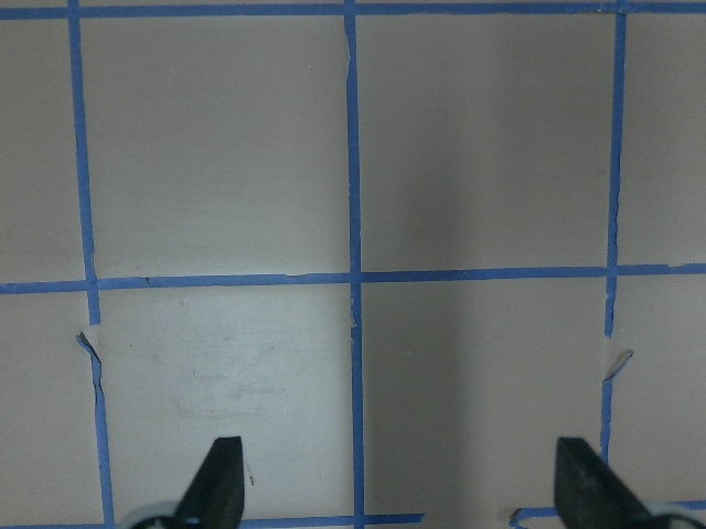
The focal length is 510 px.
Prompt: Find the distance between point 323,413 and the camera. [centimetres] Return JSON.
Response: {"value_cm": 48.9}

Prompt: Depth of point 567,220 from the viewer (centimetres)? Return JSON.
Response: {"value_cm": 47.7}

Prompt: How far would I have to move to get from point 226,384 to point 377,468 in a straight line (centimetres)? Return JSON.
Response: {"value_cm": 16.8}

Prompt: depth from camera for point 192,325
[centimetres] Return JSON.
Response: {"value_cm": 47.6}

Prompt: distance camera point 377,468
[centimetres] Return JSON.
Response: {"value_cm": 49.7}

Prompt: what is distance between point 323,413 and point 483,311
[centimetres] Return JSON.
Response: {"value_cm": 18.1}

Prompt: Determine the distance from point 605,347 to point 567,220. [centimetres] Return JSON.
Response: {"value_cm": 12.9}

